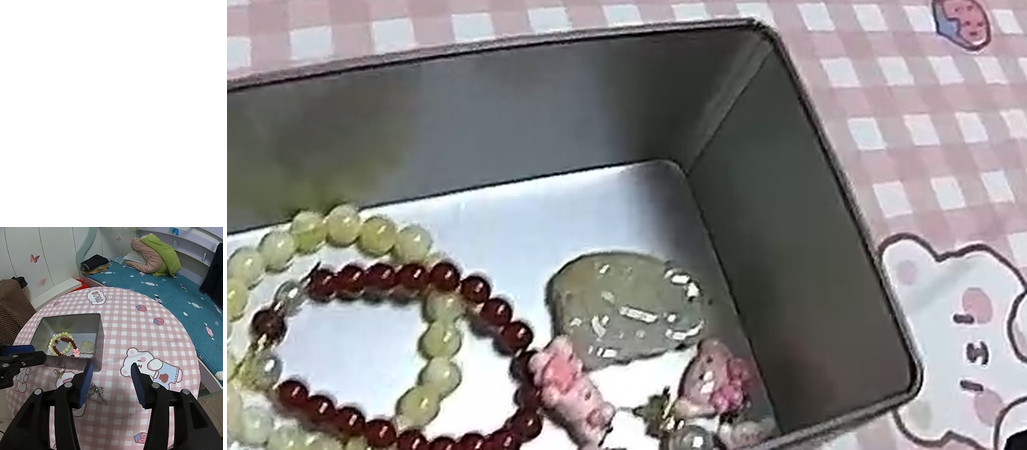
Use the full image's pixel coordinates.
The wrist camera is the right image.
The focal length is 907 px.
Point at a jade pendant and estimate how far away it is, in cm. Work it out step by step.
Pixel: (631, 302)
Edge pixels: (551, 322), (699, 286)
Size in the image = √((699 - 551)² + (322 - 286)²) = 152 px
Physical size ≈ 4.0 cm
Distance from the camera = focal length · physical size / size in the image = 907 · 4.0 / 152 = 23.9 cm
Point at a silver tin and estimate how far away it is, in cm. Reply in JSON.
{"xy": [440, 74], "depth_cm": 18.2}
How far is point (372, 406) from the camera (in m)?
0.211
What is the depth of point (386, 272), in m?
0.213
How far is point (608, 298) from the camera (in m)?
0.228
